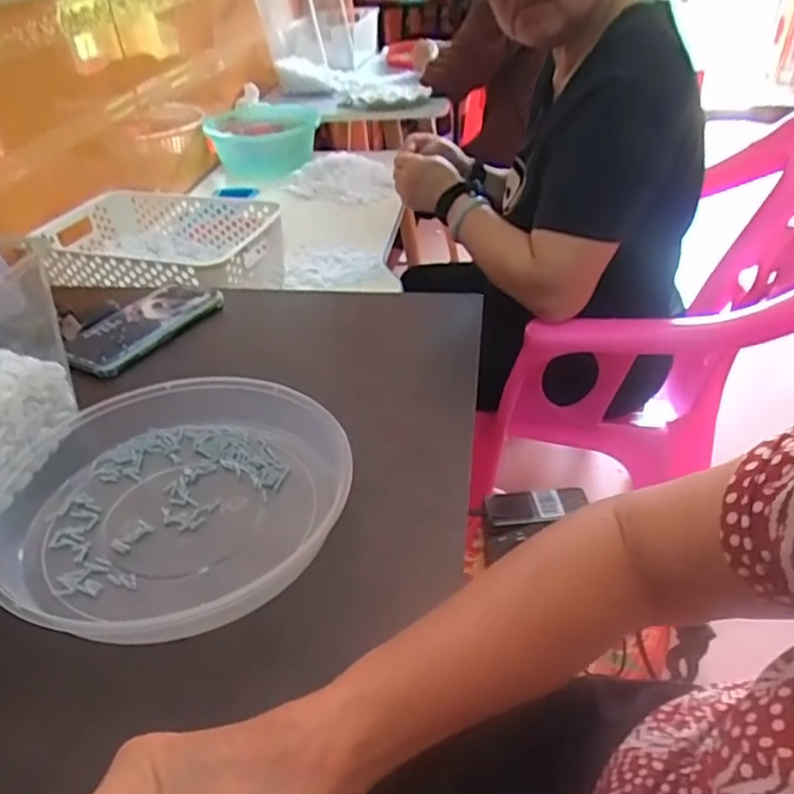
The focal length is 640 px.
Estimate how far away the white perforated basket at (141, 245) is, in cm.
88.8
